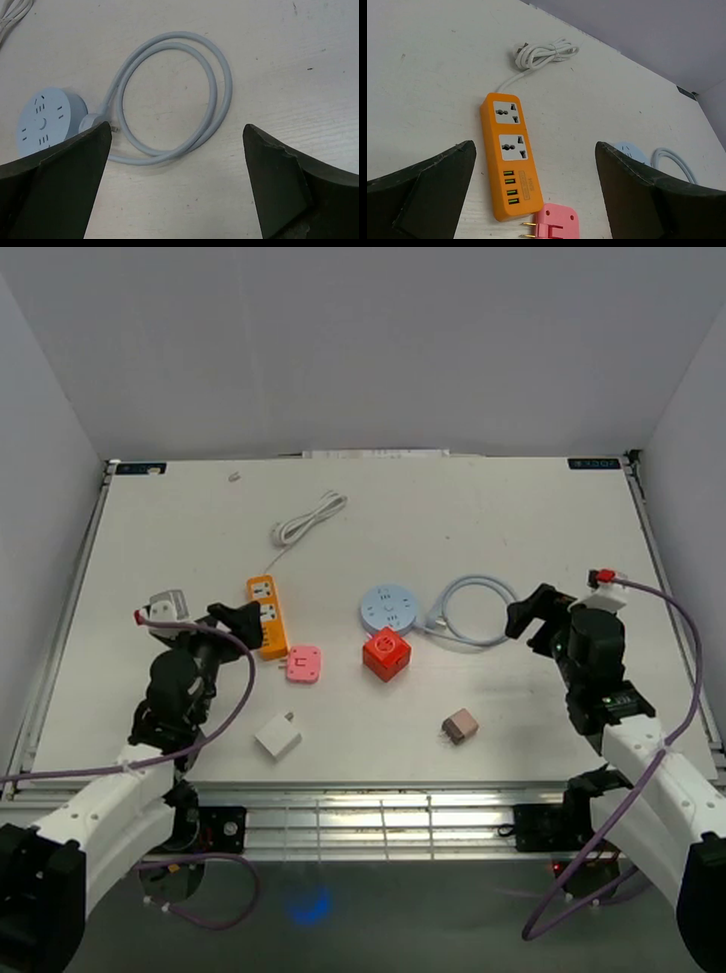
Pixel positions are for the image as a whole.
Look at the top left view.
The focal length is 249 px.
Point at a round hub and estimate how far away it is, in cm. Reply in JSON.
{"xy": [47, 117], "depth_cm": 31.4}
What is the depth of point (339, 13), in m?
0.236
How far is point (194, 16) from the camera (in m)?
0.302
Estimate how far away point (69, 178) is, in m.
0.099
